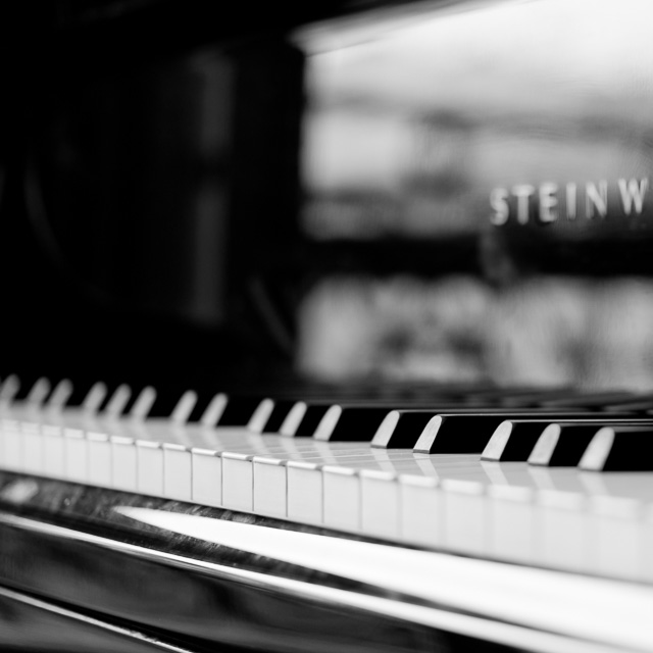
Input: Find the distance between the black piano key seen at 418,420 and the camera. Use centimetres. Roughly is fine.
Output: 63
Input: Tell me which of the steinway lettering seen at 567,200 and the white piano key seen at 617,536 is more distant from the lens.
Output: steinway lettering
